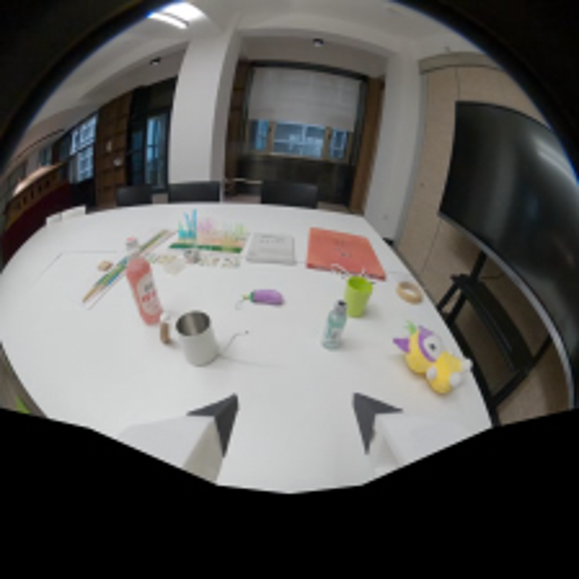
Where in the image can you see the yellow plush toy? (430, 357)
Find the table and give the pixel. (298, 376)
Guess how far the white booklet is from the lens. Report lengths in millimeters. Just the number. 859
